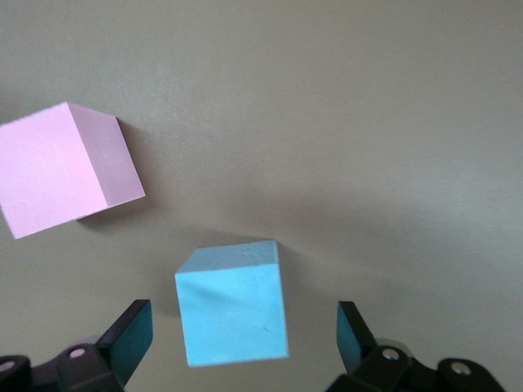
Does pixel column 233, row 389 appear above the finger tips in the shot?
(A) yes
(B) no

B

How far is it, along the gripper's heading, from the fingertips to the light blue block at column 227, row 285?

2.3 centimeters

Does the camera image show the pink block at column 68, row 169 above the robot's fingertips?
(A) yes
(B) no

A

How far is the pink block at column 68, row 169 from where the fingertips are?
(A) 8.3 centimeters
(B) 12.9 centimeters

B

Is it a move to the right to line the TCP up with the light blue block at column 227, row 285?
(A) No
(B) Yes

A

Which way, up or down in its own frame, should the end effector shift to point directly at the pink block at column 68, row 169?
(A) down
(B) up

B

